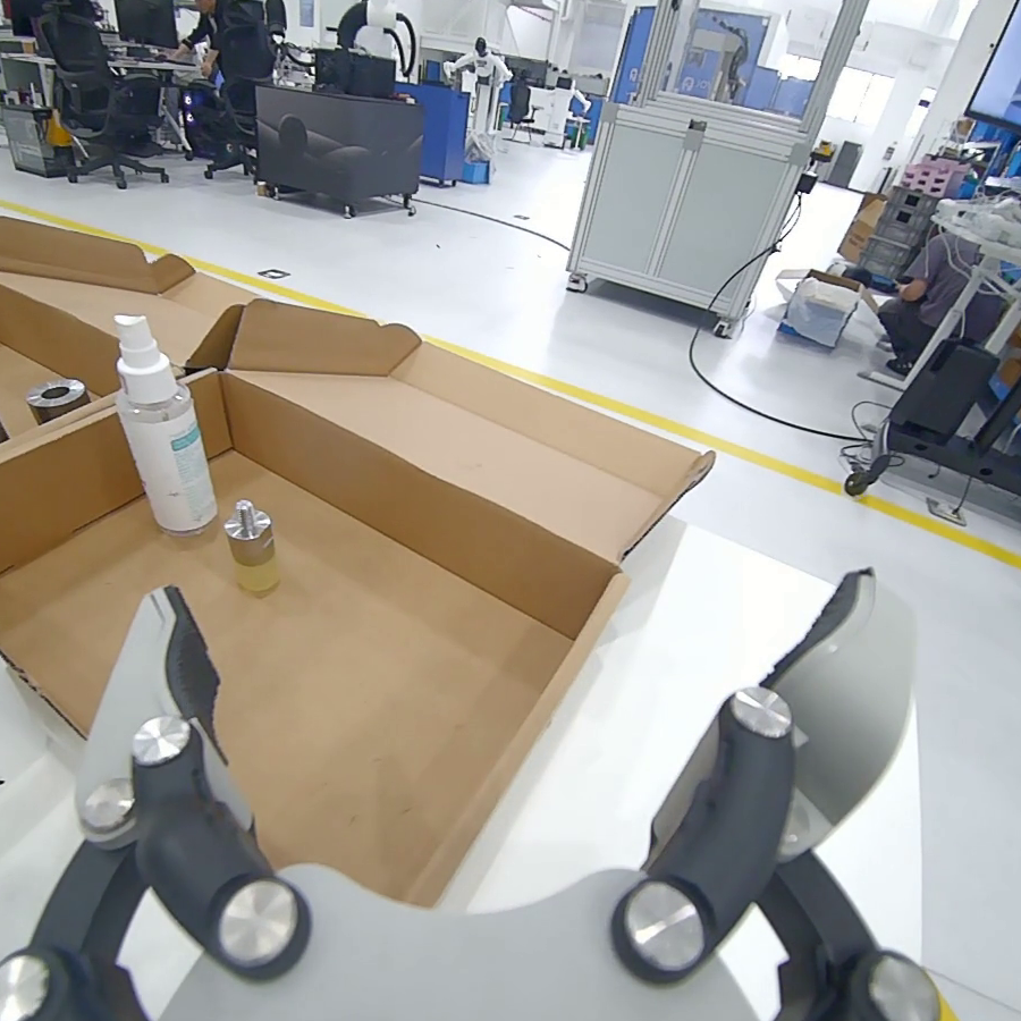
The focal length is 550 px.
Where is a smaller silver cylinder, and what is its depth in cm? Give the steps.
Position in the image: (58, 397)
Edge pixels: (30, 410), (83, 383)
Apparent span = sqrt((83 - 30)^2 + (410 - 383)^2) = 59 px
Physical span: about 3.9 cm
Depth = focal length * physical span / apparent span = 550 * 3.9 / 59 = 36.4 cm
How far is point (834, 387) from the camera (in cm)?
233.9
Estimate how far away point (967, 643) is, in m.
1.28
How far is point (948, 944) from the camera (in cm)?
75.8
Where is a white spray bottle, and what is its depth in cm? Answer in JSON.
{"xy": [154, 405], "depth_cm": 30.3}
